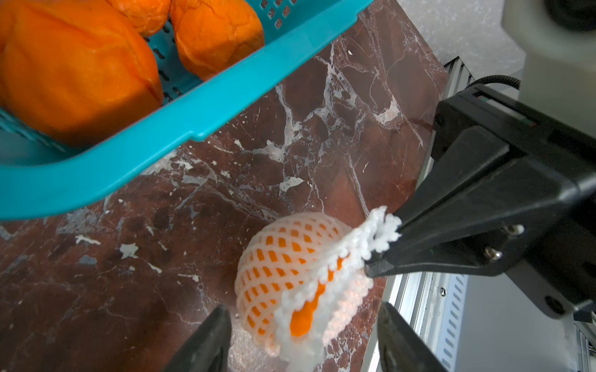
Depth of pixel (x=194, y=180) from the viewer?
approximately 185 millimetres
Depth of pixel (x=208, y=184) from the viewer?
approximately 189 millimetres
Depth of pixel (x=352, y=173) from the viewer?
approximately 268 millimetres
